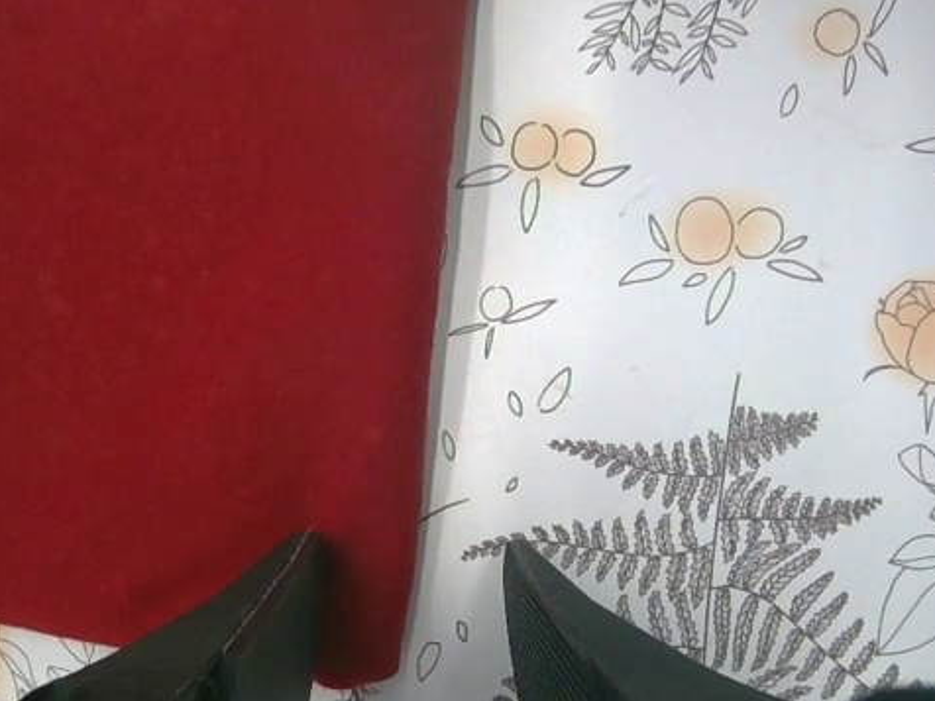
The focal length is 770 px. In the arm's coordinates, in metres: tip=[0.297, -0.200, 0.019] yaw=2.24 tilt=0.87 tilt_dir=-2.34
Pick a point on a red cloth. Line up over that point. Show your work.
Red cloth: pixel (122, 222)
Where the gripper would land: (409, 552)
Offset right in the image ≈ -0.059 m
Offset up in the image ≈ 0.066 m
Image right, in the arm's axes = (cos(yaw), sin(yaw)) = (cos(2.24), sin(2.24)) = (-0.620, 0.784)
Image up, in the arm's axes = (-sin(yaw), cos(yaw)) = (-0.784, -0.620)
Move = offset right * image right + offset up * image up = -0.059 * (-0.620, 0.784) + 0.066 * (-0.784, -0.620) = (-0.015, -0.087) m
New position = tip + move = (0.297, -0.200) + (-0.015, -0.087) = (0.282, -0.287) m
Distance to move = sqrt((-0.015)^2 + (-0.087)^2) = 0.088 m
Already lined up (within 0.02 m)? 0.088 >= 0.02, so no
